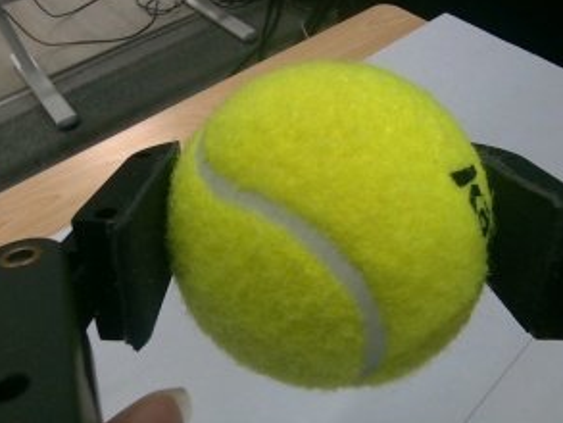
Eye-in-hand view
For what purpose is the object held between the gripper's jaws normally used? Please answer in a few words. Playing tennis
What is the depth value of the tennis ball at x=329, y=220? Around 7.2 centimetres
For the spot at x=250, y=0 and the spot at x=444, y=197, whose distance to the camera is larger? The spot at x=250, y=0
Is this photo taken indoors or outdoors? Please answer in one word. Indoors
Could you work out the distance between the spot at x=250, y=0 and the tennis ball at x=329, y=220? Around 206.7 centimetres
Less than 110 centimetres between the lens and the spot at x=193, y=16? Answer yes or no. No
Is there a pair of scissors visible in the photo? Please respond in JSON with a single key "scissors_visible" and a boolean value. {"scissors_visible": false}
